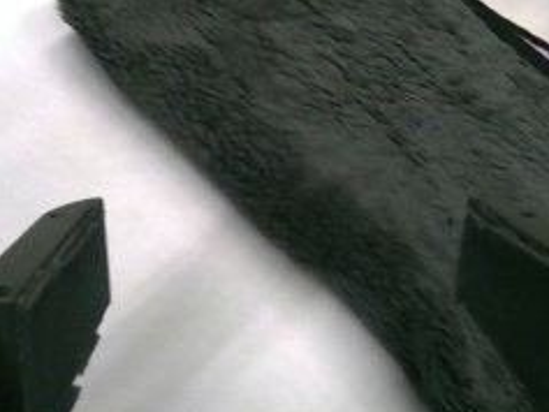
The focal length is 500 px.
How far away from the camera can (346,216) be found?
0.487 feet

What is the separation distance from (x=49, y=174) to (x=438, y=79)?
13.8cm

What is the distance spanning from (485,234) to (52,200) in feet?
0.387

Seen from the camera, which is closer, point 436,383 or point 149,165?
point 436,383

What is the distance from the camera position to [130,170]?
6.23 inches

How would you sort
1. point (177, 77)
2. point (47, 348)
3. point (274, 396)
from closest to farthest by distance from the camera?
point (47, 348), point (274, 396), point (177, 77)

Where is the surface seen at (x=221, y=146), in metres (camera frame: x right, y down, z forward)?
(-0.017, -0.018, 0.154)

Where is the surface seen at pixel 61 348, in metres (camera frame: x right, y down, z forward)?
(-0.031, 0.021, 0.071)

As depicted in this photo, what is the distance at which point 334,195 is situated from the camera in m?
0.151

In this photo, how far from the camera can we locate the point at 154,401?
12.9 cm

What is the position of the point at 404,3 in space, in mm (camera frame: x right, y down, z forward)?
(50, -79, 199)

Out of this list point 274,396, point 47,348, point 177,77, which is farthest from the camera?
point 177,77

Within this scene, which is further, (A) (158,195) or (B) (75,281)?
(A) (158,195)

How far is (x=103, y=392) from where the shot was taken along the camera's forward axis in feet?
0.417

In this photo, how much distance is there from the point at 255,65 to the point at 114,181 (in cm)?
6.0

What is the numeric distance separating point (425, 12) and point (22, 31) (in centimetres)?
15.2

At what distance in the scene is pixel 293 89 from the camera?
0.166 metres

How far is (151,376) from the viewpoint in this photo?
13.2cm

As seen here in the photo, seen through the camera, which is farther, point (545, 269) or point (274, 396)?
point (274, 396)

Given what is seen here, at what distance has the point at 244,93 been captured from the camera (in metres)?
0.161

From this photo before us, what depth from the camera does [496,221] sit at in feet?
0.297
